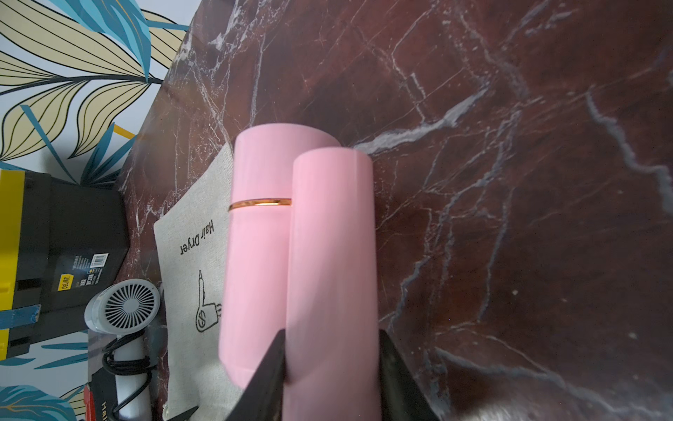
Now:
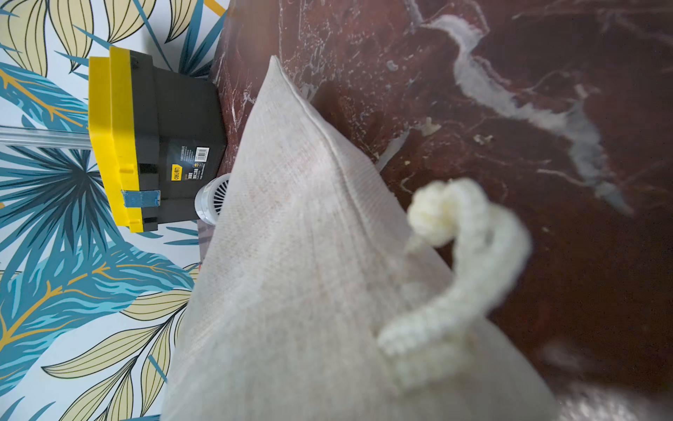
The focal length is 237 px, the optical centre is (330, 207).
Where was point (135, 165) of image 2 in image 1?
[12, 283]
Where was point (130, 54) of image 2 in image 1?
[26, 175]
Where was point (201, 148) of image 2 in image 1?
[99, 255]
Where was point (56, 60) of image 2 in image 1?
out of view
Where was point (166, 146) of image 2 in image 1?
[56, 258]
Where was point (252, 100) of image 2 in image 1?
[154, 212]
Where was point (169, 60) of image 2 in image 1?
[71, 172]
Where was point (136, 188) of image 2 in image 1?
[8, 307]
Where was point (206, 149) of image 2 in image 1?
[105, 255]
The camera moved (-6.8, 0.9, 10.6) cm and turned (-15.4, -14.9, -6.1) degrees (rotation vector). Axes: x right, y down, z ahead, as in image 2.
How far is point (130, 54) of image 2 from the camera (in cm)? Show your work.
In image 1: (26, 175)
Lens distortion: small, but non-square pixels can throw off triangulation
Depth ≈ 37.9 cm
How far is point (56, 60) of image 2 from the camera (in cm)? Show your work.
In image 1: out of view, so can't triangulate
Depth ≈ 45.2 cm
